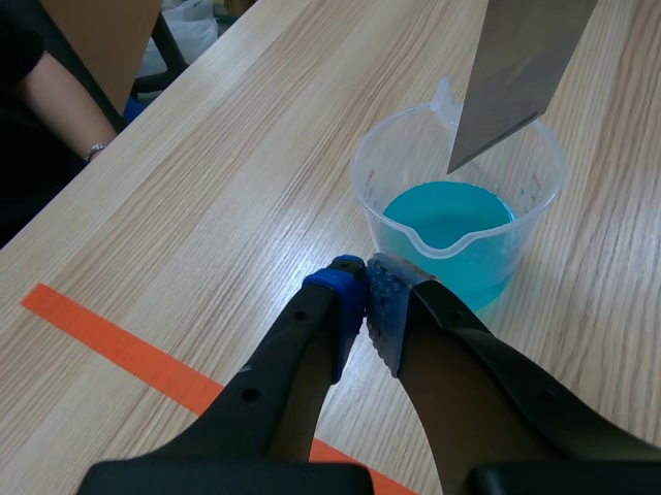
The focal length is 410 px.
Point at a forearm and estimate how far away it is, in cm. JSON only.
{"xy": [49, 90], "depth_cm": 56.6}
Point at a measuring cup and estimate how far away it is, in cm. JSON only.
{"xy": [403, 155], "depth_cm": 22.8}
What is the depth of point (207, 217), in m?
0.313
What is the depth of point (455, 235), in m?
0.244
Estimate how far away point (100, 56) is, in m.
1.006
